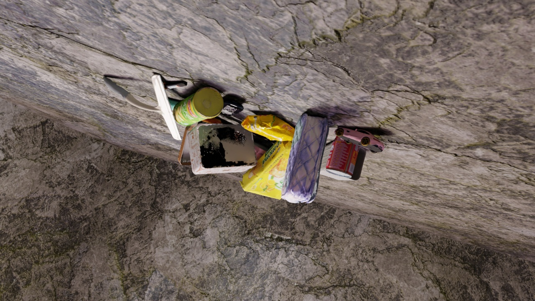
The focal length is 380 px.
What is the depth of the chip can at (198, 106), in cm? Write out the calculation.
Opposite edges: (173, 113), (222, 97)
Real size across the line of sight ≈ 12.9 cm
Size in the image = sqrt((222 - 173)^2 + (113 - 97)^2) = 52 px
Depth = focal length * real size / size in the image = 380 * 12.9 / 52 = 94.3 cm
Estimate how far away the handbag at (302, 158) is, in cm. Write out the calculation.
Opposite edges: (315, 116), (296, 203)
Real size across the line of sight ≈ 20.0 cm
Size in the image = sqrt((315 - 296)^2 + (203 - 116)^2) = 89 px
Depth = focal length * real size / size in the image = 380 * 20.0 / 89 = 85.4 cm
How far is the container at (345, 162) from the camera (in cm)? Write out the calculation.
Opposite edges: (323, 156), (362, 166)
Real size across the line of sight ≈ 10.9 cm
Size in the image = sqrt((362 - 323)^2 + (166 - 156)^2) = 40 px
Depth = focal length * real size / size in the image = 380 * 10.9 / 40 = 103.5 cm
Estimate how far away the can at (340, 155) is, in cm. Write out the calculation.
Opposite edges: (346, 141), (336, 175)
Real size across the line of sight ≈ 8.5 cm
Size in the image = sqrt((346 - 336)^2 + (175 - 141)^2) = 35 px
Depth = focal length * real size / size in the image = 380 * 8.5 / 35 = 92.3 cm
